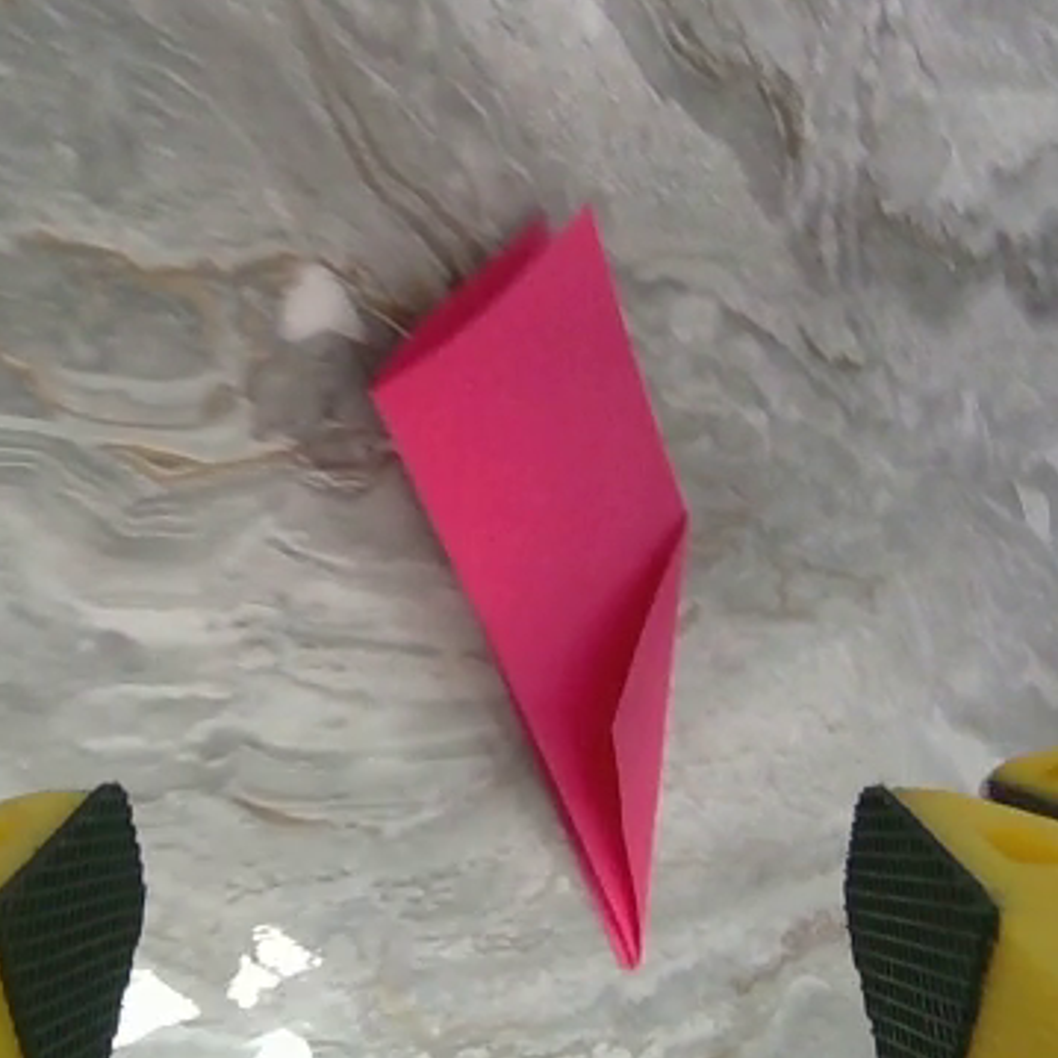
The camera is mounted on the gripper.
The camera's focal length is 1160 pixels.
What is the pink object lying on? A grey, marble-patterned surface
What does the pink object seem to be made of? Folded paper, it seems
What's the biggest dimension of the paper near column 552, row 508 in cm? Around 17 centimetres.
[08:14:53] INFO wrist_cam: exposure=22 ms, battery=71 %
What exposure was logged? The logged exposure was 22 ms.
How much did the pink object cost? Can't tell from the photo
